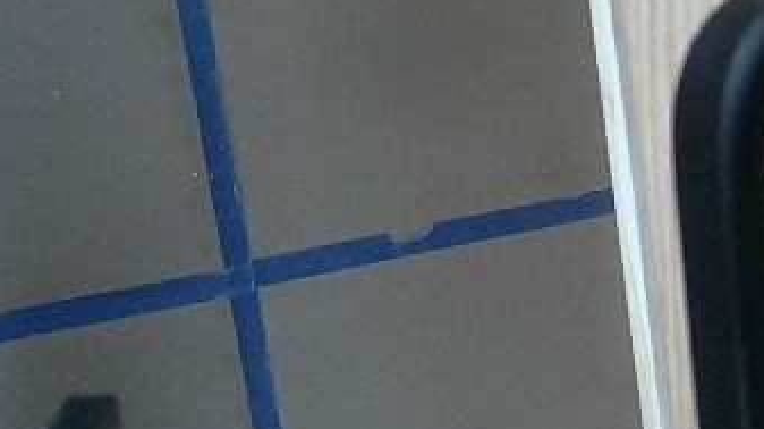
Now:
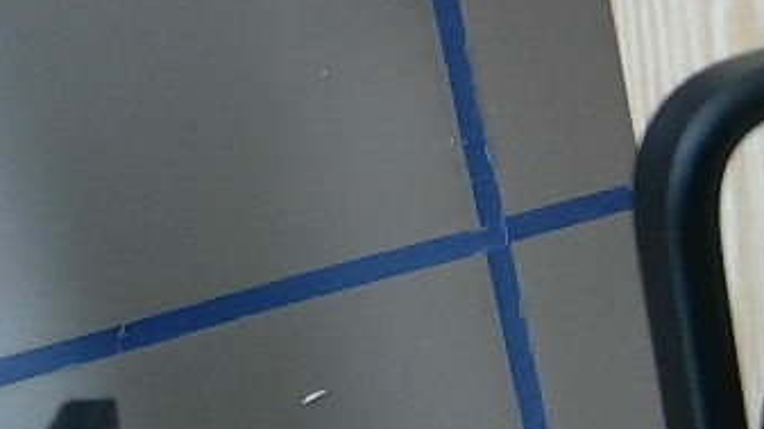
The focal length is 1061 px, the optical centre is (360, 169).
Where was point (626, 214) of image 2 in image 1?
[386, 264]
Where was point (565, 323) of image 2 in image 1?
[314, 377]
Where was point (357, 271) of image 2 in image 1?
[84, 308]
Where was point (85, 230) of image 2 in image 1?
out of view
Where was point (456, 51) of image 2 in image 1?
[205, 78]
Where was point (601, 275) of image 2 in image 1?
[356, 328]
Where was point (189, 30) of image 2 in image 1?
out of view
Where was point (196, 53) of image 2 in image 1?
out of view
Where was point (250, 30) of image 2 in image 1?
out of view
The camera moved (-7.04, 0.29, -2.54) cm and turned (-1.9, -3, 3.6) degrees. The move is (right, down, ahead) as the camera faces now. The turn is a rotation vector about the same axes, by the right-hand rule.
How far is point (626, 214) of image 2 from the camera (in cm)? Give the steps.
Match in image 1: (386, 264)
Lens distortion: small
With the camera's turn undone = (386, 264) rotated by (1.9, 3, -3.6) degrees = (446, 225)
Shift in x = 446 - 626 = -180 px
Pixels from centre = 446 - 360 = 86 px
Depth = (focal length · move right - pixels from centre · move ahead) / shift = (1061 · (-7.04) - 86 · (-2.54)) / (-180) = (-7469.44 - (-218.44)) / (-180) = -7251 / (-180) = 40.3 cm
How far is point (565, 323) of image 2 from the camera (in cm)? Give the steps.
Match in image 1: (314, 377)
Lens distortion: small
With the camera's turn undone = (314, 377) rotated by (1.9, 3, -3.6) degrees = (382, 341)
Shift in x = 382 - 565 = -183 px
Pixels from centre = 382 - 360 = 22 px
Depth = (focal length · move right - pixels from centre · move ahead) / shift = (1061 · (-7.04) - 22 · (-2.54)) / (-183) = (-7469.44 - (-55.88)) / (-183) = -7413.56 / (-183) = 40.5 cm
